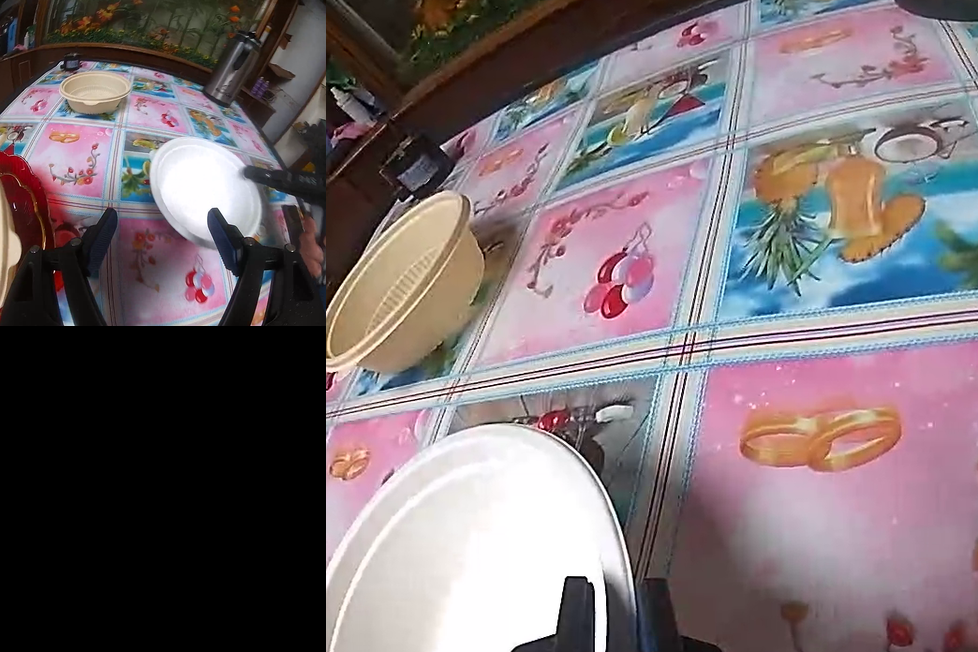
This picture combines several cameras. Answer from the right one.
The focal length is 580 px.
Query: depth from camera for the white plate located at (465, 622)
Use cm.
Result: about 18 centimeters
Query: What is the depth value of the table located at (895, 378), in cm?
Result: about 18 centimeters
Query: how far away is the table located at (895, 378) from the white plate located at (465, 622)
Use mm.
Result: about 171 millimeters
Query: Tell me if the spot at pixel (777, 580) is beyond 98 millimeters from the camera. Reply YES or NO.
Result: YES
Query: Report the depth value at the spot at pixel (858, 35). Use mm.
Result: about 338 millimeters
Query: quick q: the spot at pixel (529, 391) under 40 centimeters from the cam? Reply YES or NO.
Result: YES
